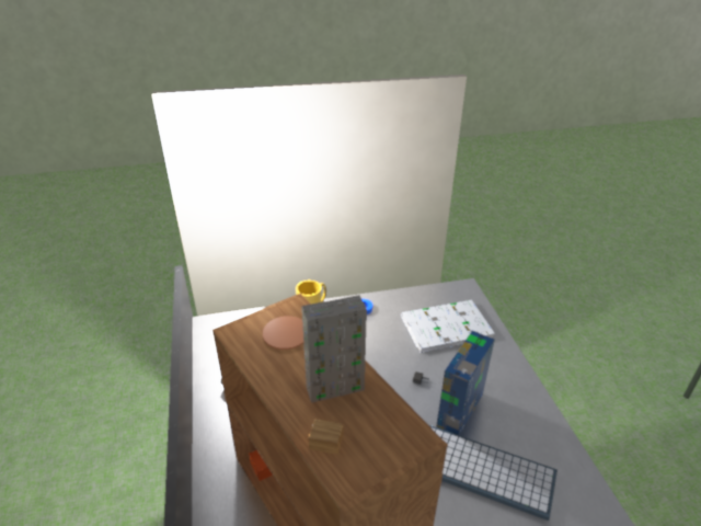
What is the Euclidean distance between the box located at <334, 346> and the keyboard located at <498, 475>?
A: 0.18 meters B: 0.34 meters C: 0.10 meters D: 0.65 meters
D
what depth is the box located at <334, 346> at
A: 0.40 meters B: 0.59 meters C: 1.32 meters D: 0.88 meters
D
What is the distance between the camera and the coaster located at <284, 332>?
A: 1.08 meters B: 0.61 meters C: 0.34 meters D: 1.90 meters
A
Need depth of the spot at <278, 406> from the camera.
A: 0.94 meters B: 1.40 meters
A
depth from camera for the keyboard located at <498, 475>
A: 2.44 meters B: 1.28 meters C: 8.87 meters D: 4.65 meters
B
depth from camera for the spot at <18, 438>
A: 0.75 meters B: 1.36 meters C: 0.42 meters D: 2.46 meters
D
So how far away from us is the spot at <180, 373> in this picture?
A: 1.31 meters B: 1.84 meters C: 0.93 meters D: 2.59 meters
A
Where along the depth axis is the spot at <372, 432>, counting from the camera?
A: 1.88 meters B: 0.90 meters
B
